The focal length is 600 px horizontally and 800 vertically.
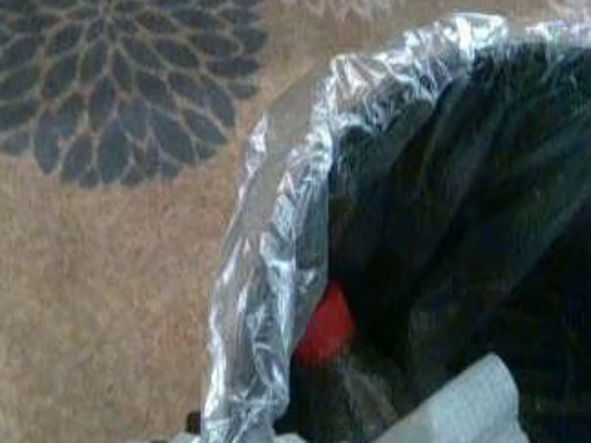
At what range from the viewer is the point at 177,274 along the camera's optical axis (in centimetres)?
54.1

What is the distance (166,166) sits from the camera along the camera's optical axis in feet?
1.92

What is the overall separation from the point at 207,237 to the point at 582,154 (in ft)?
1.27

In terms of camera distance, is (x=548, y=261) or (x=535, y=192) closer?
(x=535, y=192)

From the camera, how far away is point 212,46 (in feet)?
2.20

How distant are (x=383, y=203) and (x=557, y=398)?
115mm

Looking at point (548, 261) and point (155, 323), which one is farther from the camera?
point (155, 323)

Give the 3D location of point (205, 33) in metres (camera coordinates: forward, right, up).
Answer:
(0.677, -0.107, 0.164)

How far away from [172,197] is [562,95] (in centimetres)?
41.3

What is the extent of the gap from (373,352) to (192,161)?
35.4 centimetres

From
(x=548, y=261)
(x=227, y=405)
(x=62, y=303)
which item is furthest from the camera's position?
(x=62, y=303)

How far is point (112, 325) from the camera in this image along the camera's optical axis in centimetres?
50.3

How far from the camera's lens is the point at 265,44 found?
2.280ft

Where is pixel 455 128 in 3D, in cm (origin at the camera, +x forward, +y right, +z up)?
(22.0, 5.4, 2.5)

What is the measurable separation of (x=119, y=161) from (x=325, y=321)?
0.37 metres

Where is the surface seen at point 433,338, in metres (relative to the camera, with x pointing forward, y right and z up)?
(0.286, 0.061, -0.040)

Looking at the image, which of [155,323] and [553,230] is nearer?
[553,230]

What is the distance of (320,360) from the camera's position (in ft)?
0.88

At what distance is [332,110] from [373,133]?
0.02 meters

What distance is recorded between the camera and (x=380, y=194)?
234 mm

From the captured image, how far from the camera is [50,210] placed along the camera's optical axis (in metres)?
0.53

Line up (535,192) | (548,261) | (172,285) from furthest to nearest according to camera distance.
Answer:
(172,285), (548,261), (535,192)

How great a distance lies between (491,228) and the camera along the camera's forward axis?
0.26 meters
